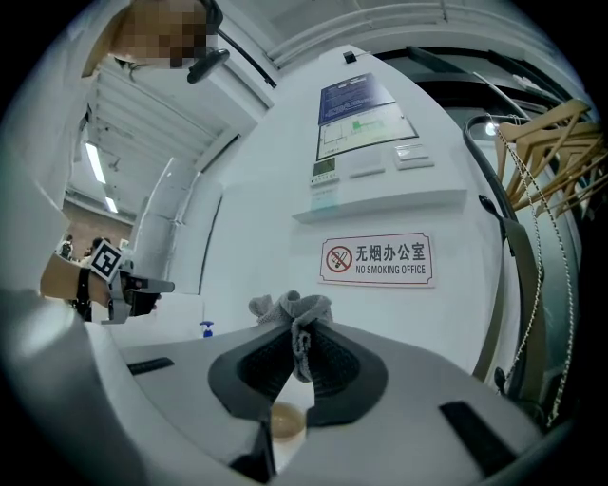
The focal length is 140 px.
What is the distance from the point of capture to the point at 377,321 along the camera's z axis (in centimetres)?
25.8

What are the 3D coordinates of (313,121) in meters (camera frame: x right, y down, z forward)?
(0.039, -0.551, 0.522)

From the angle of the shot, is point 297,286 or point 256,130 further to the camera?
point 256,130

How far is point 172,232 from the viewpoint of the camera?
559 millimetres

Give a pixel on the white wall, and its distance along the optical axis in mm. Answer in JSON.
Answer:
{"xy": [257, 189], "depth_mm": 631}

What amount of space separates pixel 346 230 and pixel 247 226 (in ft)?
1.372

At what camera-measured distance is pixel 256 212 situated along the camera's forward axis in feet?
1.907

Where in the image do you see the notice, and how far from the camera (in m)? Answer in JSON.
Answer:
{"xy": [363, 118], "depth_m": 0.372}

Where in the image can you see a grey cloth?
(290, 308)

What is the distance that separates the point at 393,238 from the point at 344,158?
25.4 centimetres

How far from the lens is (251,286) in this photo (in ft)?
1.544

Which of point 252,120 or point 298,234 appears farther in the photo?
point 252,120

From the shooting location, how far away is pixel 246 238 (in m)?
0.562

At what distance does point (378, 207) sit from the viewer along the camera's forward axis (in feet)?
1.021

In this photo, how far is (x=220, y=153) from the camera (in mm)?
1364

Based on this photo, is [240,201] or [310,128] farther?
[240,201]

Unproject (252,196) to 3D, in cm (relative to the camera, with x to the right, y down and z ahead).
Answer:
(-24.8, -23.0, 63.9)

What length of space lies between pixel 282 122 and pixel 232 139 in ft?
2.702

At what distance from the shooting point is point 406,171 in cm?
26.2

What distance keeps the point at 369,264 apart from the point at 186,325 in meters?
0.795
